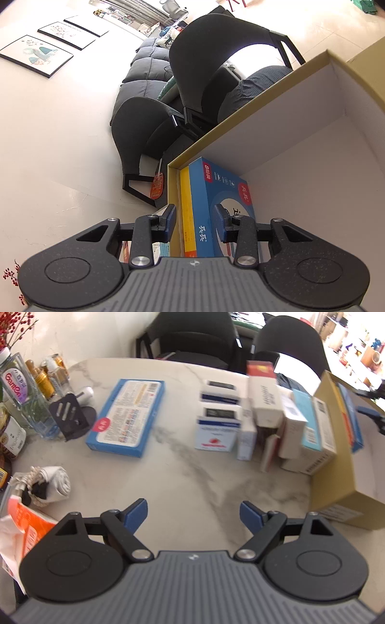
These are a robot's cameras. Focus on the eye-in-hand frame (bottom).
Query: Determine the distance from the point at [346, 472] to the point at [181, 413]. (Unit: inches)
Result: Roughly 11.8 inches.
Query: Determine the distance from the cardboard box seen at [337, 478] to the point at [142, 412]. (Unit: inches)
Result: Roughly 13.1 inches.
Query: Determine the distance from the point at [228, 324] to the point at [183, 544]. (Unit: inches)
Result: Roughly 38.9 inches.
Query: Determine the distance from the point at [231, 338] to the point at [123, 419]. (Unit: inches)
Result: Roughly 30.6 inches.
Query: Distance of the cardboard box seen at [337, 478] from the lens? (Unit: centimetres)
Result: 19.7 centimetres, roughly.
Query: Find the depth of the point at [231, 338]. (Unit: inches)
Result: I'd say 29.1 inches.
